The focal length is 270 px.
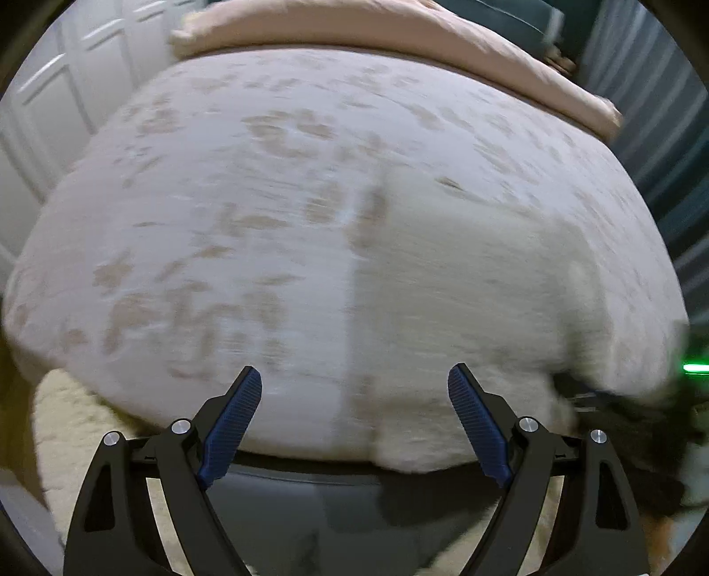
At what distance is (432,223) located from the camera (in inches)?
9.69

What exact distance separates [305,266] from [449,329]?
0.13 m

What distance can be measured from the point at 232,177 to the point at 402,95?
356 mm

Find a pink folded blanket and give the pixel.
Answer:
(399, 31)

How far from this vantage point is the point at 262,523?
16.2cm

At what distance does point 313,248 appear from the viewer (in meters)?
0.25

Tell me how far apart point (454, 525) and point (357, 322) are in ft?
0.71

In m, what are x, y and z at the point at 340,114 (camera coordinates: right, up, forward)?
(-0.027, 0.281, 0.351)

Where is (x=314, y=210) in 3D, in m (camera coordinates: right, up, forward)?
(-0.045, 0.090, 0.267)

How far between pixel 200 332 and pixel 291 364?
8.4 cm

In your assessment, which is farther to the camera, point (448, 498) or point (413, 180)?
point (413, 180)

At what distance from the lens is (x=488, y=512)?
7.25 inches

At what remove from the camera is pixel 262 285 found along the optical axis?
22.7 centimetres

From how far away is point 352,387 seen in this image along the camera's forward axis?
0.675 feet

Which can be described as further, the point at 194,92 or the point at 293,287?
the point at 194,92

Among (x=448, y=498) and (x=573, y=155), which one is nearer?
(x=448, y=498)

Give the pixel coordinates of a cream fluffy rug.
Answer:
(66, 434)

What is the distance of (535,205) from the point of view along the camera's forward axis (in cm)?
32.9

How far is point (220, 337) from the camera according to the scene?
204mm

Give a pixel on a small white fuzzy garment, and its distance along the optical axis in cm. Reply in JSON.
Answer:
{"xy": [465, 275], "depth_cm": 22.7}
